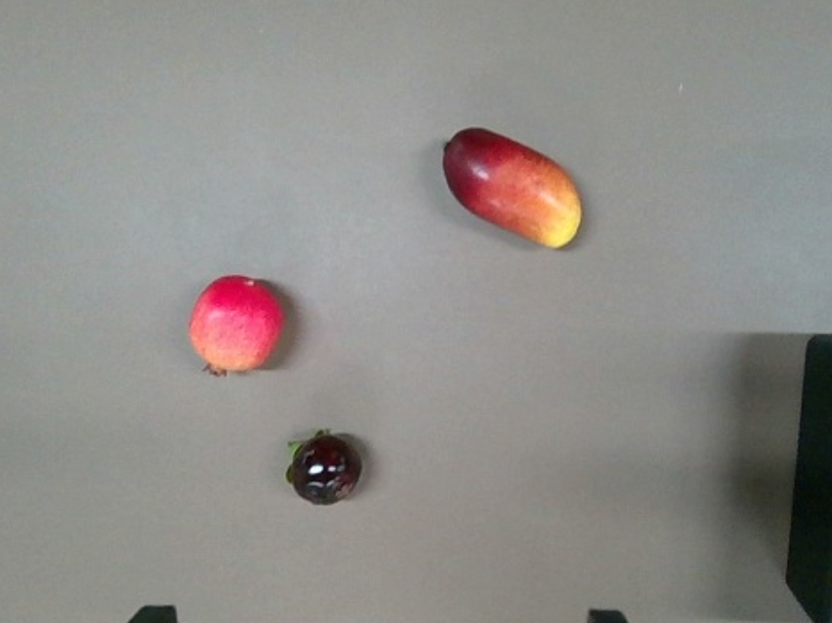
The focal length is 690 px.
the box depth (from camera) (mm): 526
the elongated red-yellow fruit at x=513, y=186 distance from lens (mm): 524
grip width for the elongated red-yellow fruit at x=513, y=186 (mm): 63
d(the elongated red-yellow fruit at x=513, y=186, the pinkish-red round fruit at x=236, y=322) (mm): 241
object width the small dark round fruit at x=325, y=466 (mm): 62
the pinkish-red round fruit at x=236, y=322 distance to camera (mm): 551
